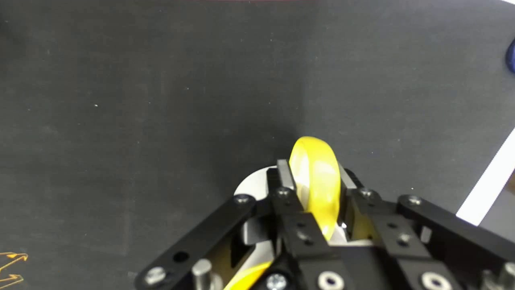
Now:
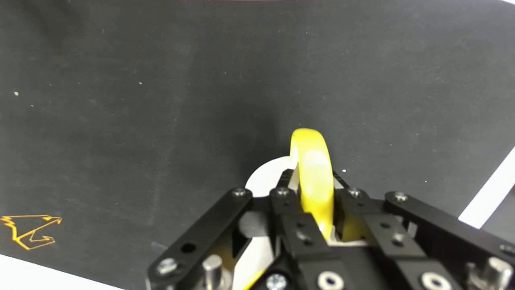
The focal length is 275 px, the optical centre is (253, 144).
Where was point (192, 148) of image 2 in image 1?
[160, 170]
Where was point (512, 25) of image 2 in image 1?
[488, 18]
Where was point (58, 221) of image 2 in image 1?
[24, 258]
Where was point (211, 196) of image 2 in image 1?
[186, 219]
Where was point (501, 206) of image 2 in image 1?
[493, 207]
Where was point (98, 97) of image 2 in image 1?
[52, 123]
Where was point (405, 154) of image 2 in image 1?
[388, 161]
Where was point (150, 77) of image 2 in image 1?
[106, 99]
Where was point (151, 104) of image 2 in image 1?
[110, 127]
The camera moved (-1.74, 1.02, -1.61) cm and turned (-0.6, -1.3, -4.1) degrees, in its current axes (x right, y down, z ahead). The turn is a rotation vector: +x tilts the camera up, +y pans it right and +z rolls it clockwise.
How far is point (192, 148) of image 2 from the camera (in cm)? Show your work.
In image 1: (160, 170)
Lens distortion: small
Without the rotation = (160, 170) rotated by (0.6, 1.3, 4.1) degrees = (165, 160)
Parallax in x = 165 - 192 = -27 px
Pixels from centre = 165 - 253 = -88 px
Depth = (focal length * move right - pixels from centre * move ahead) / parallax = (275 * (-1.74) - (-88) * (-1.61)) / (-27) = (-478.5 - 141.68) / (-27) = -620.18 / (-27) = 23.0 cm
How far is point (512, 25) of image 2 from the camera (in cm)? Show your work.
In image 1: (488, 18)
Lens distortion: small
Without the rotation = (488, 18) rotated by (0.6, 1.3, 4.1) degrees = (509, 30)
Parallax in y = 30 - 25 = 5 px, too small to triangulate
Estimated depth: about 18.5 cm
